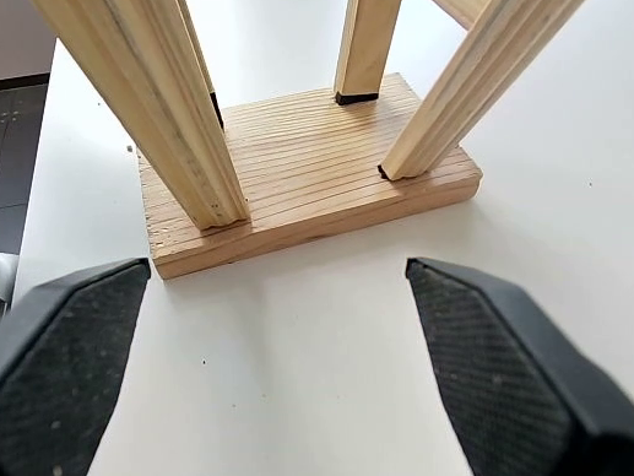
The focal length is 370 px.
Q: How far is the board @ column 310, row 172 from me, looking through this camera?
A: The depth is 25.6 cm.
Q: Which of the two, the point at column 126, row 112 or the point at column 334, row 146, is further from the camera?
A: It would be the point at column 334, row 146.
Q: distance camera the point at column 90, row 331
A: About 6.9 cm.
